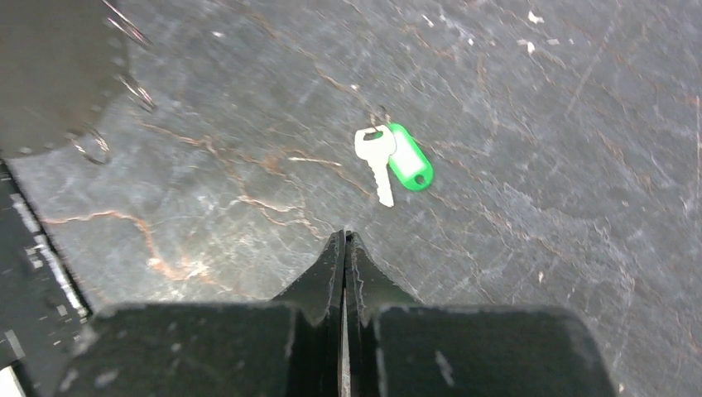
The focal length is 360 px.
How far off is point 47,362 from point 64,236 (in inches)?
2.84

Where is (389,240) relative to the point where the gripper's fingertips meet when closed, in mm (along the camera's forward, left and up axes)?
(70, -26, -8)

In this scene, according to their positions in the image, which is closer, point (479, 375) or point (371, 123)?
point (479, 375)

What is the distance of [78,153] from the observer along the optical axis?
232mm

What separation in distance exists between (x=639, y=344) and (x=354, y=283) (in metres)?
0.212

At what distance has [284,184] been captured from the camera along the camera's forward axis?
0.227m

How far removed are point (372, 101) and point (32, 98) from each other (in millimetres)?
231

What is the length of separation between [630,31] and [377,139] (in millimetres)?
202

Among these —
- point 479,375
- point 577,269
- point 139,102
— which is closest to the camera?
point 479,375

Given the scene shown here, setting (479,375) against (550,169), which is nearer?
(479,375)

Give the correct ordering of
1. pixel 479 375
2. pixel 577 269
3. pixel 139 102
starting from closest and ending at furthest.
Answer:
pixel 479 375, pixel 577 269, pixel 139 102

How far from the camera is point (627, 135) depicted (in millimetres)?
236

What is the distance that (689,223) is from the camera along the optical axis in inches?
8.76

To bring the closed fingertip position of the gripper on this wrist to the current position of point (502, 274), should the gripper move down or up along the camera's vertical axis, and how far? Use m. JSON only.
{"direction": "down", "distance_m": 0.028}

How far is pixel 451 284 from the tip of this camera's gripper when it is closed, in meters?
0.096

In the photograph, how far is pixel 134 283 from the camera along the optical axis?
21.3cm

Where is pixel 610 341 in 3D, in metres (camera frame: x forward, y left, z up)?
(0.207, -0.152, -0.083)

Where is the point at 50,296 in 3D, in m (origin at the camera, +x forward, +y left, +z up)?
(0.211, 0.178, -0.058)

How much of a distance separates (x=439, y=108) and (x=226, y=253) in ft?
0.545

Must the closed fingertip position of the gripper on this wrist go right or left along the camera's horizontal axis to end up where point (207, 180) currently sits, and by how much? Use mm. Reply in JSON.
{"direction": "left", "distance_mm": 89}

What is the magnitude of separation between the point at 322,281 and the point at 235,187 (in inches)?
5.99

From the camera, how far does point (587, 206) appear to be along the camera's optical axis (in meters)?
0.225

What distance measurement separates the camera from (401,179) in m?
0.226

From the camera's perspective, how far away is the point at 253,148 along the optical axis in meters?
0.233

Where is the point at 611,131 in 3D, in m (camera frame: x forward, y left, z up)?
(0.236, -0.175, 0.046)

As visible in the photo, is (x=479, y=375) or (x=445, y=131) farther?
(x=445, y=131)

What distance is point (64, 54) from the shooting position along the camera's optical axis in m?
0.248
